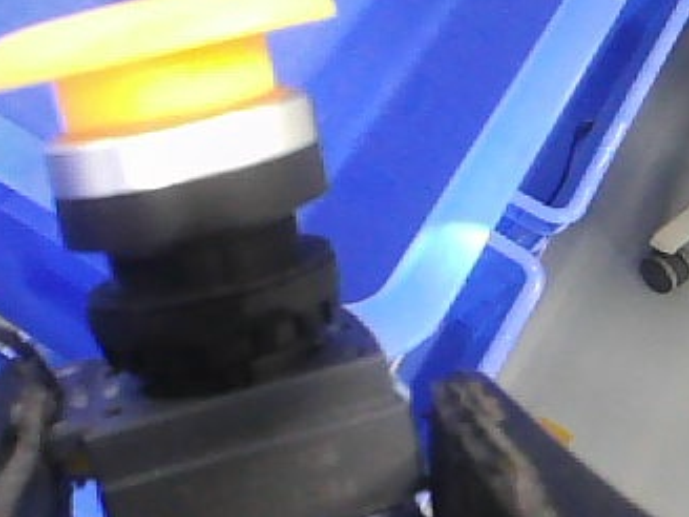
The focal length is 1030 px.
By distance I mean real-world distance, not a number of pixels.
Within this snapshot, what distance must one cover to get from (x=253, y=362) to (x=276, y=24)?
33 mm

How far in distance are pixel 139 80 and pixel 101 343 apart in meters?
0.027

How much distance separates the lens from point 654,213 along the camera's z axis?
4.638 ft

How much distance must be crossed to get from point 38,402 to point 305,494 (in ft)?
0.091

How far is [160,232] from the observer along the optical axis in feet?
0.319

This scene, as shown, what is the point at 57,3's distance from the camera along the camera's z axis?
45.1 cm

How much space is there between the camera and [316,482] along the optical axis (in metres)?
0.100

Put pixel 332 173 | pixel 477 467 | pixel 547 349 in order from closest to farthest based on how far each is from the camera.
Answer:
pixel 477 467 < pixel 332 173 < pixel 547 349

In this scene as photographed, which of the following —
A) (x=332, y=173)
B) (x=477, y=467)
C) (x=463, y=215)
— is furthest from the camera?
(x=332, y=173)

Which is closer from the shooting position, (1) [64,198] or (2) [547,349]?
(1) [64,198]

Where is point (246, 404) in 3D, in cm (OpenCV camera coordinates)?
(-0.9, 1.4, 9.9)

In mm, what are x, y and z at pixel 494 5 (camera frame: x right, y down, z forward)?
(71, -120, 495)

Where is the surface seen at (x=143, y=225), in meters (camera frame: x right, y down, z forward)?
(-0.019, -0.003, 0.097)

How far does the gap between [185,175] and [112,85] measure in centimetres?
1.2

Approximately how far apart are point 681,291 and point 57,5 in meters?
1.074

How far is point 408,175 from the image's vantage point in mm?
443

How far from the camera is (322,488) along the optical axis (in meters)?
0.100

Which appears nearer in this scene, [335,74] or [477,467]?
[477,467]

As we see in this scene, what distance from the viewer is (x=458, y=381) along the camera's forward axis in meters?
0.109

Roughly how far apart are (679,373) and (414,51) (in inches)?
36.83

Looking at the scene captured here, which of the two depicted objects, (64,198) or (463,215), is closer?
(64,198)

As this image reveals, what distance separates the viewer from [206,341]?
9.9cm

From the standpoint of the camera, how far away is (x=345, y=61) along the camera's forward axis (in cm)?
46.7
